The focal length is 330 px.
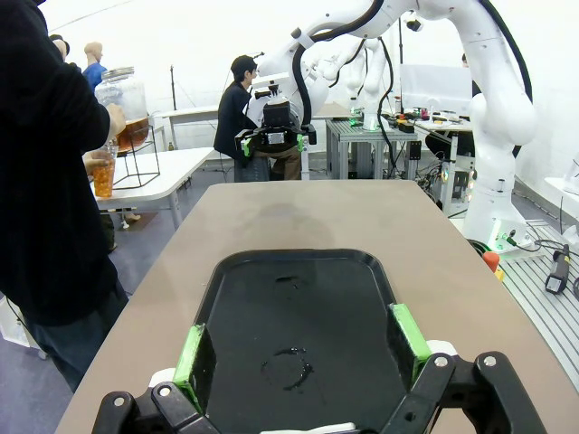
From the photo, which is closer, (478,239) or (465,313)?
(465,313)

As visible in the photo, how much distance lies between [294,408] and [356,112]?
8.797ft

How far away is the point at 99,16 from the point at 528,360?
4690 millimetres

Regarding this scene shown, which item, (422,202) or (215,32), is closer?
(422,202)

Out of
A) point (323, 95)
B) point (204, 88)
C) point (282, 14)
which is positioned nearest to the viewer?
point (323, 95)

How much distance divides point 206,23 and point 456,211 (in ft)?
10.807

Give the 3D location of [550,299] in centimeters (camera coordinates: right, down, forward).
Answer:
(56.3, 14.4, 56.4)

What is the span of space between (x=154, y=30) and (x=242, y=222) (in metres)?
3.715

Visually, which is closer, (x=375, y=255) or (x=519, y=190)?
(x=375, y=255)

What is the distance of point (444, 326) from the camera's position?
0.396 metres

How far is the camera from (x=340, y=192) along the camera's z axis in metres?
0.823

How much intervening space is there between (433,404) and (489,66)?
737mm

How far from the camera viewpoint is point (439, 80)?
2.104 m

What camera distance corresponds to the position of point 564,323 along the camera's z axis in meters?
0.497

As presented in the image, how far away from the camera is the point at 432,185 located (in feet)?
8.756

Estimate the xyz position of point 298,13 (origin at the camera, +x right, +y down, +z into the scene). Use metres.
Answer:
(0.003, -2.493, 3.074)

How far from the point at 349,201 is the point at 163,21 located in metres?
3.714

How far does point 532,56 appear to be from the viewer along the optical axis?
2.239m

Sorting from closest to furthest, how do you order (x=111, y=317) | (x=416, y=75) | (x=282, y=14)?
(x=111, y=317) → (x=416, y=75) → (x=282, y=14)

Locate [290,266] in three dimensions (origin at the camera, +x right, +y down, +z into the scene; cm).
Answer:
(-1.1, 5.1, 53.1)

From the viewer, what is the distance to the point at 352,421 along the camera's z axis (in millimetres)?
285

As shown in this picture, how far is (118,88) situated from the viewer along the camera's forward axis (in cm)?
77.6

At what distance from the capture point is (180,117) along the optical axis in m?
3.173
